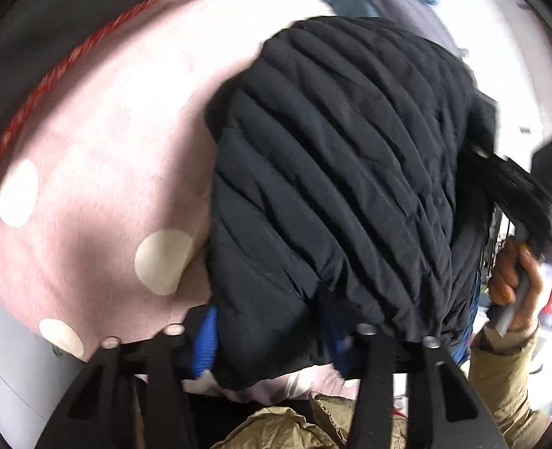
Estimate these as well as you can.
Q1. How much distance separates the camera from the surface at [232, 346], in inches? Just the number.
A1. 3.8

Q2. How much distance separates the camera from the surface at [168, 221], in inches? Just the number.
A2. 8.1

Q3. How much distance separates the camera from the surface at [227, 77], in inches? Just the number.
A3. 8.3

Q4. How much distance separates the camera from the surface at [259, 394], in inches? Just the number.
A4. 11.3

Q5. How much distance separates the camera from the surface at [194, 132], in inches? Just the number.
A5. 8.1

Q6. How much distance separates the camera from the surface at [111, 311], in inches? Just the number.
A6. 7.0

